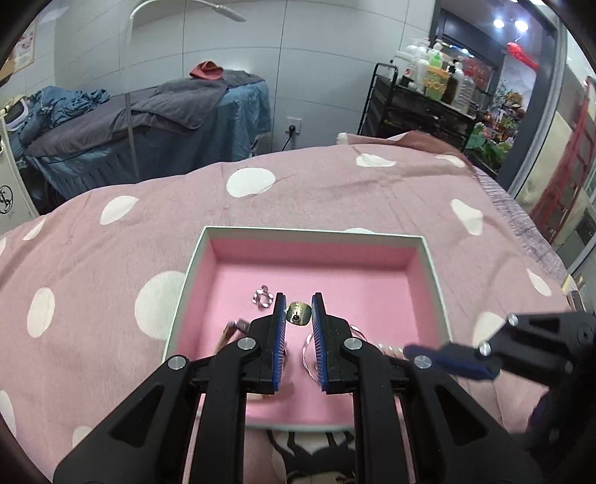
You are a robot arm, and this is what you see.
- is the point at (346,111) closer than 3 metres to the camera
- yes
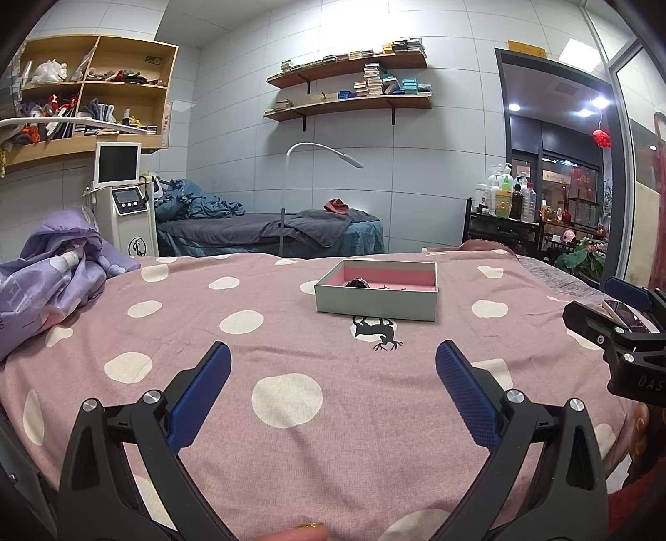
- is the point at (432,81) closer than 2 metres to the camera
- yes
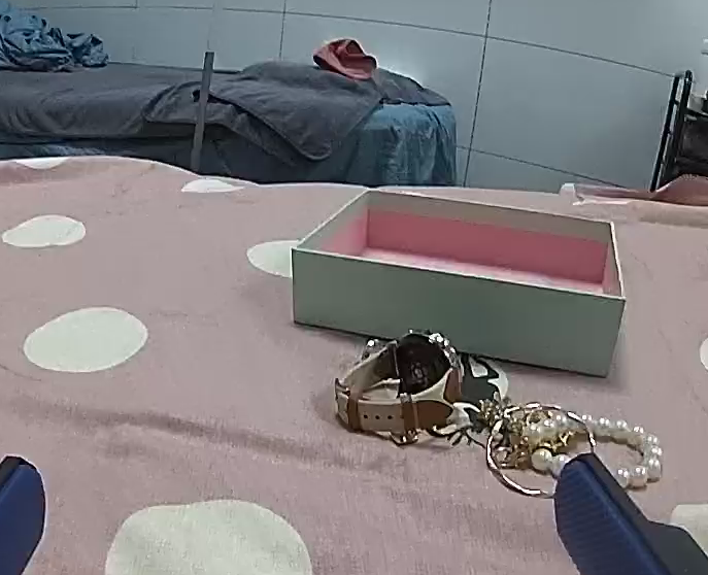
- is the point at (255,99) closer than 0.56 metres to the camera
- no
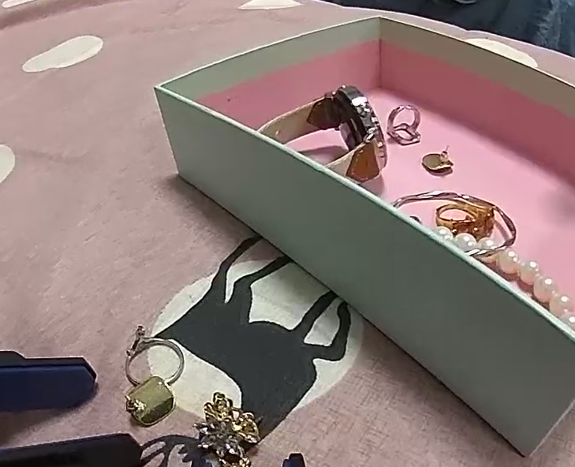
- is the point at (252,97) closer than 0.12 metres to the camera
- no
